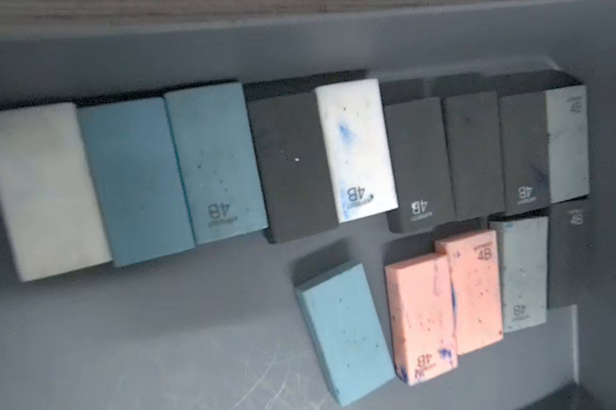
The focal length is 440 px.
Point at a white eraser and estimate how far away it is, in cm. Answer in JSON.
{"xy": [350, 107], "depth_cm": 15.1}
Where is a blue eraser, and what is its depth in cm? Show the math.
Pixel: (127, 136)
Edges: (95, 188), (179, 170)
Size in the image = √((179 - 95)² + (188 - 170)²) = 86 px
Physical size ≈ 2.4 cm
Depth = focal length · physical size / size in the image = 440 · 2.4 / 86 = 12.3 cm
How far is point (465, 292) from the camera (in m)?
0.18
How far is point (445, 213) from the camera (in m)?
0.17
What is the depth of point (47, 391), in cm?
14.0
